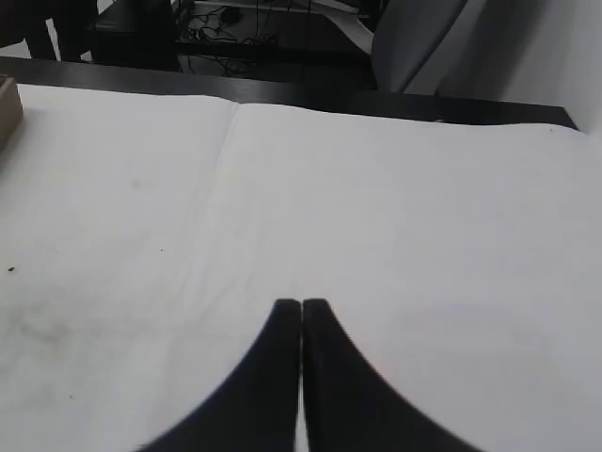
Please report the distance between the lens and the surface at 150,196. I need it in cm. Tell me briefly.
Approximately 39.3 cm.
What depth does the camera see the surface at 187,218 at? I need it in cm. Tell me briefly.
Estimated at 37.7 cm.
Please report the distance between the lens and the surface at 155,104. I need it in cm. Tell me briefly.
Approximately 50.3 cm.
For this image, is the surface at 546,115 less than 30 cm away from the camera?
No.
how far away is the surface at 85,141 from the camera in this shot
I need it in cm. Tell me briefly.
Approximately 44.4 cm.
